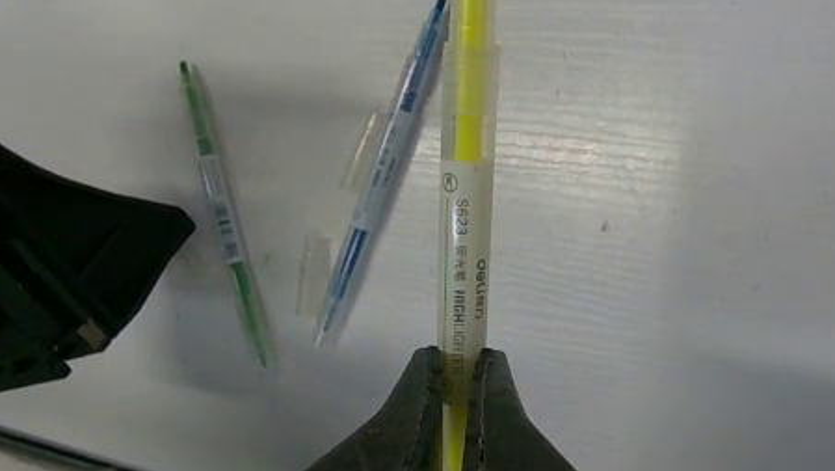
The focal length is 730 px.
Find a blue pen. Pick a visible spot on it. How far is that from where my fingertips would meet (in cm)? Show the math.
Where the fingertips would meet: at (461, 368), depth ≈ 14.9 cm
Blue pen: at (419, 79), depth ≈ 27.6 cm
Forward = object depth - fingertip depth = 27.6 - 14.9 = 12.7 cm
Right of the fingertips ≈ -2.1 cm
Down from the fingertips ≈ -9.3 cm
Total distance = √(forward² + right² + down²) = √(12.7² + (-2.1)² + (-9.3)²) = 15.9 cm
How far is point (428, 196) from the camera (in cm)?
27.9
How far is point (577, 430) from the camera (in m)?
0.26
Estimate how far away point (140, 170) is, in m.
0.34
